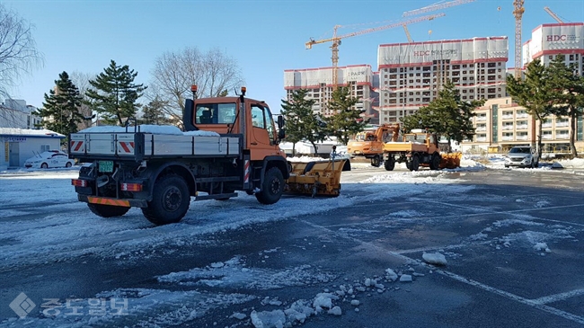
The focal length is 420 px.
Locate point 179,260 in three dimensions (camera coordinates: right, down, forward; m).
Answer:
(-1.57, 1.34, 5.79)

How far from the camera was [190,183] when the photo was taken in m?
8.69

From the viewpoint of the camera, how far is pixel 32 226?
8195 millimetres

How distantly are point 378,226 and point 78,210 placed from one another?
7368 mm

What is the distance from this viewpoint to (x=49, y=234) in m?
7.43

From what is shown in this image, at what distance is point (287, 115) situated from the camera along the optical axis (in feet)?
168

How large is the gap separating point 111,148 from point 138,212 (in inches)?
109

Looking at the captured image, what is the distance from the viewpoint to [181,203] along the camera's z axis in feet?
27.5

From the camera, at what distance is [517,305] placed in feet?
13.9

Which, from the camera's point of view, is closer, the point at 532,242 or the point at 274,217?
the point at 532,242

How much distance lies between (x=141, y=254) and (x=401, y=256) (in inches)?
149

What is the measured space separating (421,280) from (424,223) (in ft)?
13.1

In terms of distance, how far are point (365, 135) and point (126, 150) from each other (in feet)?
83.2

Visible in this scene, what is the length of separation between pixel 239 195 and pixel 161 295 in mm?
9083

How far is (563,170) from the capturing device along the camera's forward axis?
1246 inches

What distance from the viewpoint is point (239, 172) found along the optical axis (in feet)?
32.8

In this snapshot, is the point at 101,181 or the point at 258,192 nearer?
the point at 101,181

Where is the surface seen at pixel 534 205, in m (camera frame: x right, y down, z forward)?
(6.73, 1.15, 11.59)

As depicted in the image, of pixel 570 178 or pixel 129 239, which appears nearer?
pixel 129 239

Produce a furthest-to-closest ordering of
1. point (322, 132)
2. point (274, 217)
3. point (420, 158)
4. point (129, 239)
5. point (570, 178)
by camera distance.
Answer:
point (322, 132)
point (420, 158)
point (570, 178)
point (274, 217)
point (129, 239)

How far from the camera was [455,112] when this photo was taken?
47438 mm

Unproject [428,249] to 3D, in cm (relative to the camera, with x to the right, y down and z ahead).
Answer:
(213, 134, 653)

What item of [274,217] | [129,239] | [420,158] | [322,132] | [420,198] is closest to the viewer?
[129,239]
